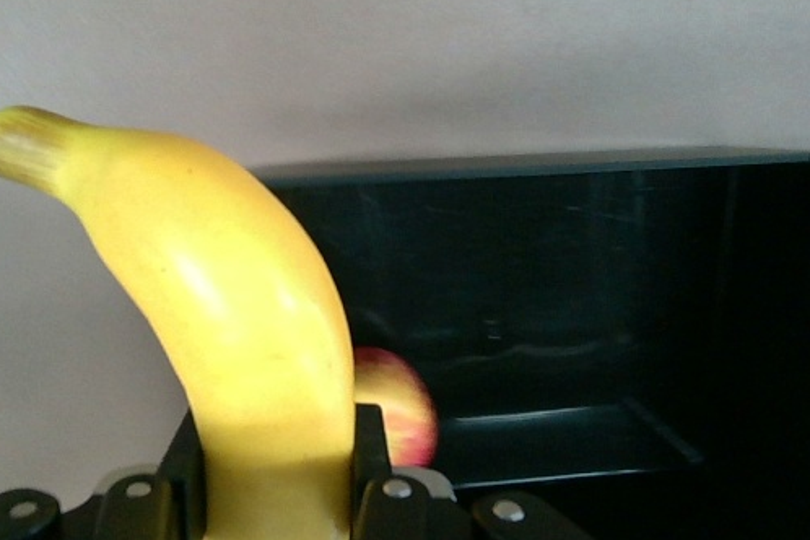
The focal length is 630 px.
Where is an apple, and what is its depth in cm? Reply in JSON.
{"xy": [387, 383], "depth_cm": 33.6}
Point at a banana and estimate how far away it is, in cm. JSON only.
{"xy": [222, 269], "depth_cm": 11.8}
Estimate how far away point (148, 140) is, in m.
0.128
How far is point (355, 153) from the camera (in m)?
0.366
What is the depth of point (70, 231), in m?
0.364
